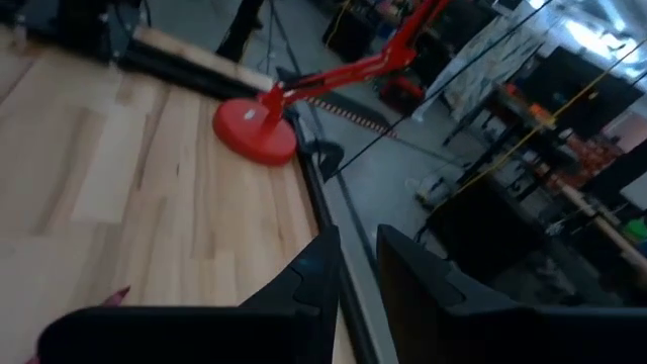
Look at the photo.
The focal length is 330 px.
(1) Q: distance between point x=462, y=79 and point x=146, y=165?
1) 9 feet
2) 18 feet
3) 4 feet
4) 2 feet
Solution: 2)
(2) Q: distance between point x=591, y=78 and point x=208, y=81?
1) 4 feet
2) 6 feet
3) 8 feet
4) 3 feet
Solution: 3)
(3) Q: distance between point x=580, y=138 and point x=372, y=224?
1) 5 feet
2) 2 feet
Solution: 1)
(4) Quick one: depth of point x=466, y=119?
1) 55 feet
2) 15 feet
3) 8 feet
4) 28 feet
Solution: 2)
